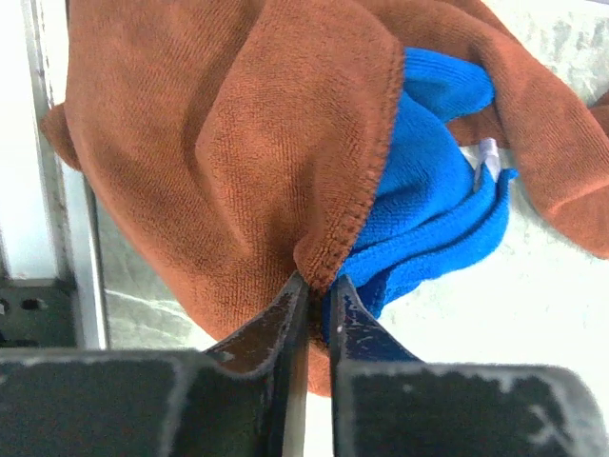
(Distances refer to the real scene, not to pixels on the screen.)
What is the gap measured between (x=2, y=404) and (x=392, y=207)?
12.9cm

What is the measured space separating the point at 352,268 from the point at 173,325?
14.5 cm

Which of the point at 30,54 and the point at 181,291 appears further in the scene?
the point at 30,54

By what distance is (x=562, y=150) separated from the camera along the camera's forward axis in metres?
0.204

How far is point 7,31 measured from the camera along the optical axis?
0.619 feet

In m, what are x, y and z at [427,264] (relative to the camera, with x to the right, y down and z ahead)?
(0.050, 0.014, 0.163)

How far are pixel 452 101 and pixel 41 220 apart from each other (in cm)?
21.0

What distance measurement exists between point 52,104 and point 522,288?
1.002 feet

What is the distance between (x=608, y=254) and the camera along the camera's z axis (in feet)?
0.917

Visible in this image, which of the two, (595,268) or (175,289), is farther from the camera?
(595,268)

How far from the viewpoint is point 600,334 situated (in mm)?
315

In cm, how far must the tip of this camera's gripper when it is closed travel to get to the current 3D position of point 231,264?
3.4

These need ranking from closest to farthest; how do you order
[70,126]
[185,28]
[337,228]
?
1. [337,228]
2. [185,28]
3. [70,126]

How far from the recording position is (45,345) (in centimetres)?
22.8

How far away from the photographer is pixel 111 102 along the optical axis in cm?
16.1

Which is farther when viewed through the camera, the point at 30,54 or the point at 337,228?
the point at 30,54

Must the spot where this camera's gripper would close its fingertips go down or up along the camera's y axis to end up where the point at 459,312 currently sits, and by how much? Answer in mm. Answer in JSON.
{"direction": "down", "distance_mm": 41}

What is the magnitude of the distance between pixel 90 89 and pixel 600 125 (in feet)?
0.807

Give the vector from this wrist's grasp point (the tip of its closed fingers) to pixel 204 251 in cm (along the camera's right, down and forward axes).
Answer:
(-4.4, -1.0, 0.6)

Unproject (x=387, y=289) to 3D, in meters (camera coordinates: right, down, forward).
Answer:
(0.033, 0.024, 0.160)

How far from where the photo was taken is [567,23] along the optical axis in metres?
0.228

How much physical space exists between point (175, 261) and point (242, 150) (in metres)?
0.050

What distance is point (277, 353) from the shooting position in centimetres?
7.8

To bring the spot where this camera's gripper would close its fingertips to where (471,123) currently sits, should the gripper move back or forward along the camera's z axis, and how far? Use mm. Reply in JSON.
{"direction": "forward", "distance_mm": 70}

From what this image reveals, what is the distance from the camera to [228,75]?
0.143 m

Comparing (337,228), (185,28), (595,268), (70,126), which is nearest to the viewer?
(337,228)

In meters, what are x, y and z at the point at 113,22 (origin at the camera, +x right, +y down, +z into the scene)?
(-0.071, -0.077, 0.161)
